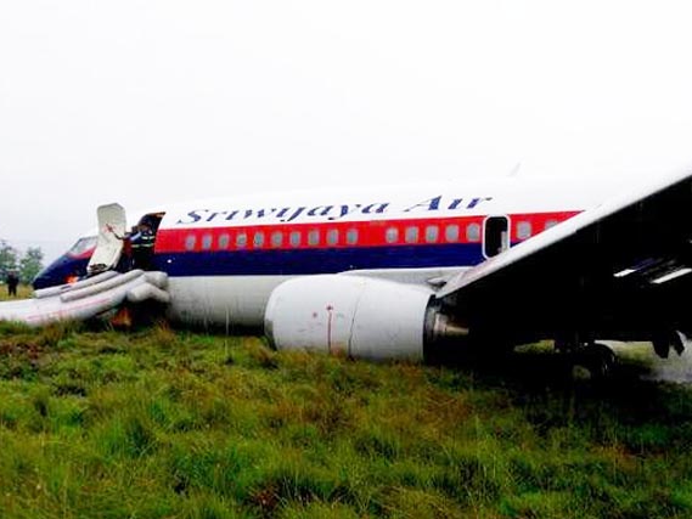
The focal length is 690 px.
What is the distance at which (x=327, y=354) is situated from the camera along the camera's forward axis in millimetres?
8427

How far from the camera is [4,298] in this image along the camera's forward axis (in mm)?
21201

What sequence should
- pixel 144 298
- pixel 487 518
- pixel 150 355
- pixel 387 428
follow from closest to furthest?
pixel 487 518 < pixel 387 428 < pixel 150 355 < pixel 144 298

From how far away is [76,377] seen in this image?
23.8 feet

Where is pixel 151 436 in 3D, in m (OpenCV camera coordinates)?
(-1.39, 1.27, 4.89)

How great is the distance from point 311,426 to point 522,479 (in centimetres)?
166

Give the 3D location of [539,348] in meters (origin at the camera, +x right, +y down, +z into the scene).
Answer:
(3.54, 1.63, 12.69)

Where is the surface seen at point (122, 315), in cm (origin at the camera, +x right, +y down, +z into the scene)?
(-399, 100, 1217)

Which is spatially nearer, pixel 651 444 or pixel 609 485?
pixel 609 485

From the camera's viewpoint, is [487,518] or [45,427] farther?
[45,427]

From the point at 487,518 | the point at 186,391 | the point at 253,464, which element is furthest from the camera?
the point at 186,391

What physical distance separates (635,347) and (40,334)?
11.5 metres

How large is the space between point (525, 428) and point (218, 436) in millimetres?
2518

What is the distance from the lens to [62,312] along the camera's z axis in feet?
38.2

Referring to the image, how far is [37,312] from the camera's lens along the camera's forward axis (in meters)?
11.7

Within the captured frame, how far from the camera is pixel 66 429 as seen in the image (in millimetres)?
4918

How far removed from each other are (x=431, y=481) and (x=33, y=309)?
971 cm

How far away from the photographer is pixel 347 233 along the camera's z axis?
36.2 feet

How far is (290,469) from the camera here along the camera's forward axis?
4.18 m

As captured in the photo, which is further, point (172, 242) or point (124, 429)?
point (172, 242)

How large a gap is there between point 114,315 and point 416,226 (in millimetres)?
5677

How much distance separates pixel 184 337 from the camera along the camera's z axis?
11.3 m

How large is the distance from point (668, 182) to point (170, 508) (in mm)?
3929
